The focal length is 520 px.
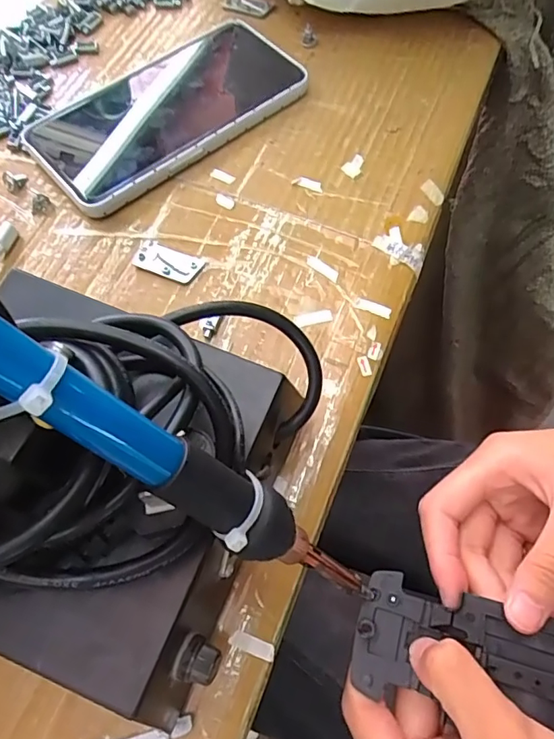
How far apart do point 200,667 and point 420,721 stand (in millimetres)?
92

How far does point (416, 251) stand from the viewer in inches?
11.17

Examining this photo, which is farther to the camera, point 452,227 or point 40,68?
point 452,227

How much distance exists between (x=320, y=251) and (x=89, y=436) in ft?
0.62

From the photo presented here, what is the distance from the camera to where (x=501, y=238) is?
524 mm

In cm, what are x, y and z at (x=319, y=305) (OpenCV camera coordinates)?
(2.2, -3.3, 26.8)

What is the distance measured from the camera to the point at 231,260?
0.912 feet

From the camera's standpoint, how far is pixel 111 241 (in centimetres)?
28.3

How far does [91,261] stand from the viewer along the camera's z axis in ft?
0.92

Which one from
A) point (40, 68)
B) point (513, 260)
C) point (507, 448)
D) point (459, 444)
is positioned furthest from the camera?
point (513, 260)

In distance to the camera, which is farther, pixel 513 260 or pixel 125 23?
pixel 513 260

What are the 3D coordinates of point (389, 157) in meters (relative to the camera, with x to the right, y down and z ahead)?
(0.067, -0.127, 0.309)

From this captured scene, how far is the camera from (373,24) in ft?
1.15

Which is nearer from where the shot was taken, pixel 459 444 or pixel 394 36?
pixel 394 36

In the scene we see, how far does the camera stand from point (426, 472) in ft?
1.41

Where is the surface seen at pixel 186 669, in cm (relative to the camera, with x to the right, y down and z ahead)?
(-3.1, 10.1, 17.4)

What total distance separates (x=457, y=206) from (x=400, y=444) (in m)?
0.23

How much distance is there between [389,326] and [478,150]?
26.2 centimetres

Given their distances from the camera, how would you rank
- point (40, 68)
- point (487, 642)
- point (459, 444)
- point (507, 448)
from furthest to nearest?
point (459, 444)
point (40, 68)
point (507, 448)
point (487, 642)

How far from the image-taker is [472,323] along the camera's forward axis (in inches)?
23.74

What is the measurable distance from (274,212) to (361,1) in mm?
163

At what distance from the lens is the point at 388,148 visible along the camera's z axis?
1.024 feet

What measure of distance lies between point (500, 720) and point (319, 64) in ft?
1.19
